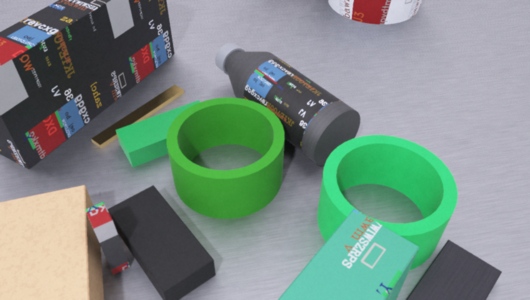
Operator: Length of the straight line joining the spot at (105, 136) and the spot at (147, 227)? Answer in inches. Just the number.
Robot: 5.1
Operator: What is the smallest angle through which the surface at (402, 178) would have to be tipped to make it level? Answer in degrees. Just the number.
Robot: 90
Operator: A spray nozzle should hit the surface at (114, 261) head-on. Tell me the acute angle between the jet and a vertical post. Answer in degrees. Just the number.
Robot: 90
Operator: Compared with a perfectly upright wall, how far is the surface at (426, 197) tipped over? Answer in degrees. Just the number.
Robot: 0
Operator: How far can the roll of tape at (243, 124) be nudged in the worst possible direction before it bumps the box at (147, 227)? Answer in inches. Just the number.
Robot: 0.6
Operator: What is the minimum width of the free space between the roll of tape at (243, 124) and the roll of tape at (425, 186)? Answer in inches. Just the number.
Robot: 1.4
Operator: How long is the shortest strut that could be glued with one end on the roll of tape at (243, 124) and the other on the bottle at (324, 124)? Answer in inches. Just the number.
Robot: 0.3
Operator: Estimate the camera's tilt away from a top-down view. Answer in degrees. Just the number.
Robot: 45
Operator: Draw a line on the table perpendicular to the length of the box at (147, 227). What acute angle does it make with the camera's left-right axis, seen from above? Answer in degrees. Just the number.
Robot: 39
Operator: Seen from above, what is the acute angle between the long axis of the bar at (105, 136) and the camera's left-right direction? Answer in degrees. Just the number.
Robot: 52
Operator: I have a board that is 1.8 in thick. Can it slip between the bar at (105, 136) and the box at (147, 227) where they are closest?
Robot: Yes.
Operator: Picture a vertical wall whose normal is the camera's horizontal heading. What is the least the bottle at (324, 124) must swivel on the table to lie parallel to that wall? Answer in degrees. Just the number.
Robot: 50
